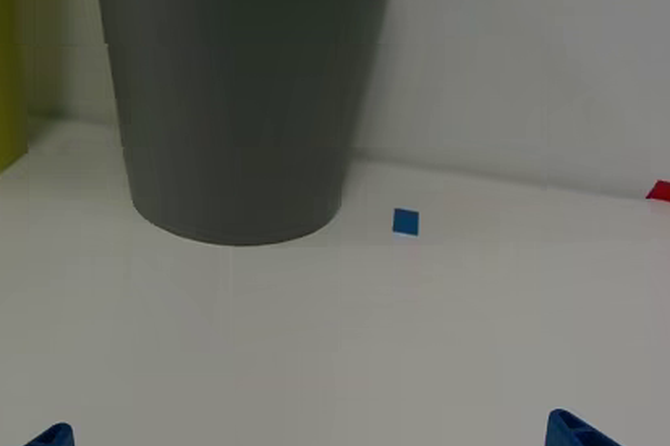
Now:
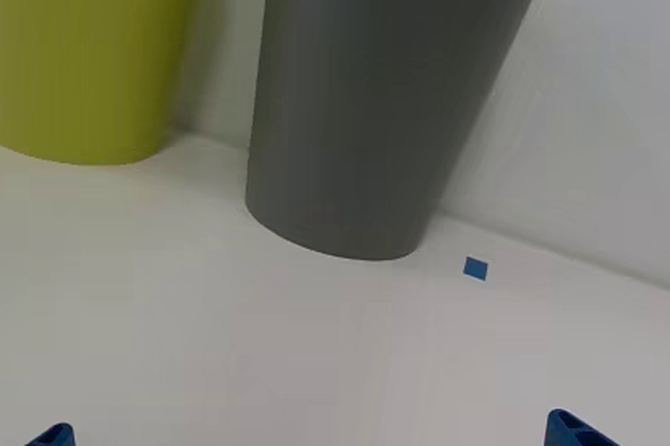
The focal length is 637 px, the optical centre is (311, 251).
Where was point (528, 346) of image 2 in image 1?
[476, 306]
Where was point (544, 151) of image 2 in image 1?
[457, 70]
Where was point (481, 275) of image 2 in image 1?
[413, 229]
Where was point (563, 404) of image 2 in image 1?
[525, 373]
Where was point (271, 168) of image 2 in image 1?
[148, 158]
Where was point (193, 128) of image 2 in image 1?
[63, 113]
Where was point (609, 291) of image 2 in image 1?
[551, 213]
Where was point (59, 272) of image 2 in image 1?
out of view
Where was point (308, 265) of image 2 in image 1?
[214, 264]
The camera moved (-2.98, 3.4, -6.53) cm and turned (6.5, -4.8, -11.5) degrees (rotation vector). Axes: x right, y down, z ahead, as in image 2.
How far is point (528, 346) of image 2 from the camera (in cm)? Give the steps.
Same point in image 1: (476, 306)
Lens distortion: small
With the camera's turn undone = (476, 306) rotated by (-6.5, 4.8, 11.5) degrees = (515, 421)
Parallax in y = 421 - 346 = 75 px
Pixels from centre = 421 - 251 = 170 px
Depth = (focal length * move down - pixels from centre * move ahead) / parallax = (637 * 3.4 - 170 * (-6.53)) / 75 = (2165.8 - (-1110.1)) / 75 = 3275.9 / 75 = 43.7 cm
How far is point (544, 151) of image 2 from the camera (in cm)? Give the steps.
Same point in image 1: (457, 70)
Lens distortion: small
With the camera's turn undone = (457, 70) rotated by (-6.5, 4.8, 11.5) degrees = (536, 180)
Parallax in y = 180 - 151 = 29 px
Pixels from centre = 180 - 251 = -71 px
Depth = (focal length * move down - pixels from centre * move ahead) / parallax = (637 * 3.4 - (-71) * (-6.53)) / 29 = (2165.8 - 463.63) / 29 = 1702.17 / 29 = 58.7 cm
